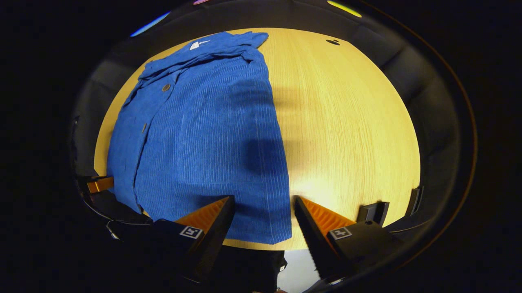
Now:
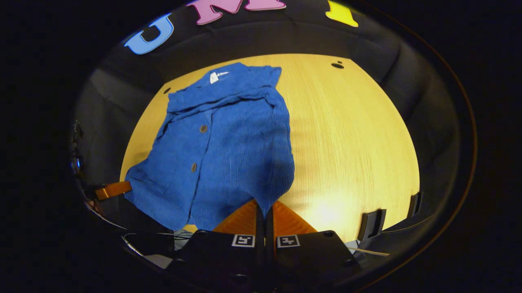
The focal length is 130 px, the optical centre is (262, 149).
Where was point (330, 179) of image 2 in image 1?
[318, 149]
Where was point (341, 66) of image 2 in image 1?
[338, 43]
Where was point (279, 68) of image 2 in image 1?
[265, 34]
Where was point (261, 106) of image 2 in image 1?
[235, 62]
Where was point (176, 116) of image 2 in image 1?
[146, 82]
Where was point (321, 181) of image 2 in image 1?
[304, 150]
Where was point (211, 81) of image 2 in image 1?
[191, 48]
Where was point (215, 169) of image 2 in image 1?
[163, 130]
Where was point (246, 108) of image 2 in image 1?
[217, 64]
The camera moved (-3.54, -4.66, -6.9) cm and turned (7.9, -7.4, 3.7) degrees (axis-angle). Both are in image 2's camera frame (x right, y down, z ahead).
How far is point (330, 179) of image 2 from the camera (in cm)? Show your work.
Same point in image 1: (318, 149)
Lens distortion: too large to triangulate
Depth ~ 20.6 cm
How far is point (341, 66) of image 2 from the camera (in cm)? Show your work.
Same point in image 1: (338, 43)
Lens distortion: too large to triangulate
Depth ~ 37.1 cm
